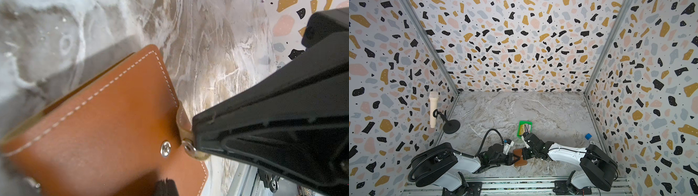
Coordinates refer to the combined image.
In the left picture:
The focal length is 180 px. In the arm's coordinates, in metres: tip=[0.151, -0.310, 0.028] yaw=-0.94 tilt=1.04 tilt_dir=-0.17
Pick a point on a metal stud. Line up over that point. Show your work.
Metal stud: at (165, 149)
Where the gripper would land: (143, 183)
Error right in the picture ≈ 0.001 m
Error up in the picture ≈ 0.019 m
Picture right, in the arm's axes = (cos(yaw), sin(yaw)) = (cos(-0.94), sin(-0.94)) = (0.590, -0.808)
Picture up, in the arm's axes = (-sin(yaw), cos(yaw)) = (0.808, 0.590)
Move = error right × picture right + error up × picture up = 0.001 × (0.590, -0.808) + 0.019 × (0.808, 0.590) = (0.016, 0.010) m
Goal = tip + move = (0.151, -0.310) + (0.016, 0.010) = (0.167, -0.300) m
Length of the move = √(0.016² + 0.010²) = 0.019 m
Lined up before the move (within 0.02 m)? 0.019 < 0.02, so yes
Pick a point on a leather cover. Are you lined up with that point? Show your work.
Leather cover: at (107, 133)
Where the gripper would land: (143, 183)
Error right in the picture ≈ -0.036 m
Error up in the picture ≈ 0.029 m
Picture right, in the arm's axes = (cos(yaw), sin(yaw)) = (cos(-0.94), sin(-0.94)) = (0.590, -0.808)
Picture up, in the arm's axes = (-sin(yaw), cos(yaw)) = (0.808, 0.590)
Move = error right × picture right + error up × picture up = -0.036 × (0.590, -0.808) + 0.029 × (0.808, 0.590) = (0.002, 0.046) m
Goal = tip + move = (0.151, -0.310) + (0.002, 0.046) = (0.153, -0.264) m
Length of the move = √(0.002² + 0.046²) = 0.046 m
Lined up (within 0.02 m)? 0.046 ≥ 0.02, so no
